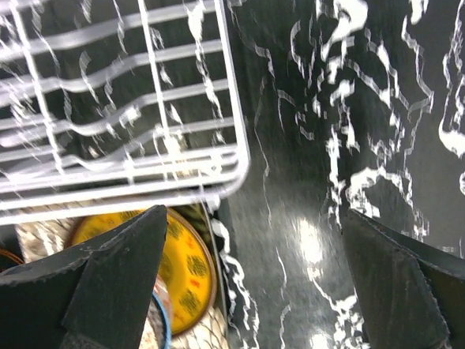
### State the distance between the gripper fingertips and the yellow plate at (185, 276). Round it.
18 cm

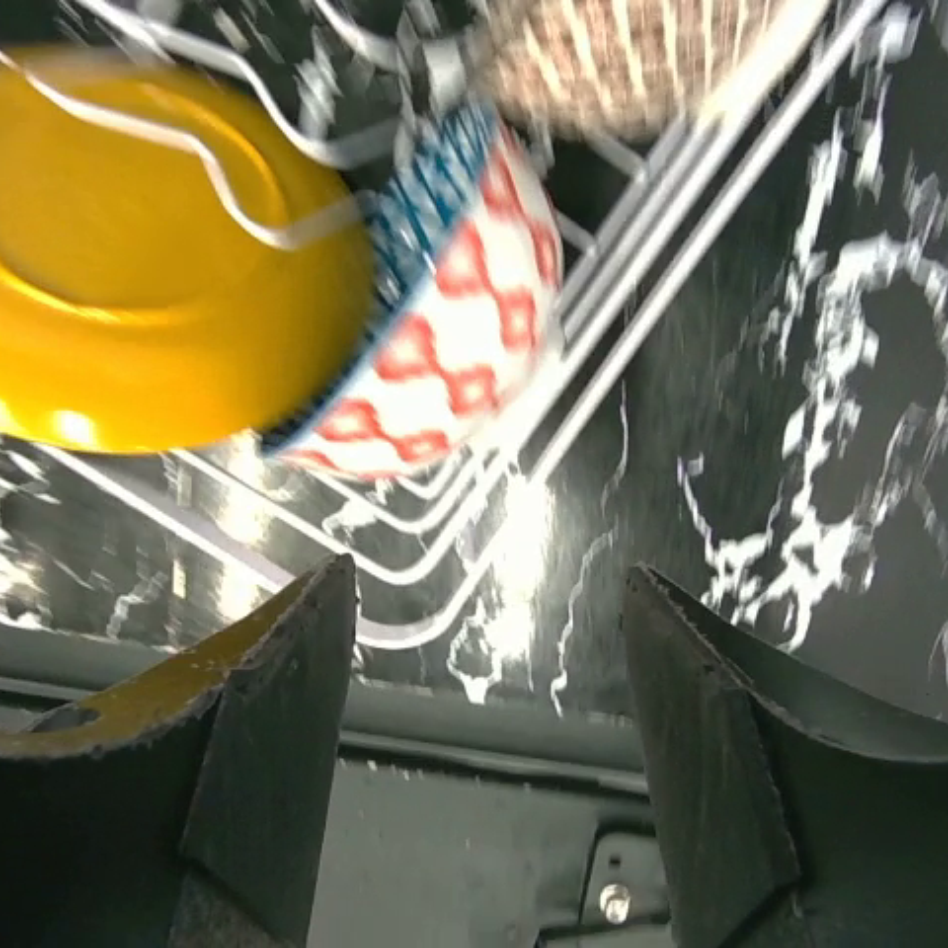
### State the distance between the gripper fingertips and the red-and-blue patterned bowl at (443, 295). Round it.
8 cm

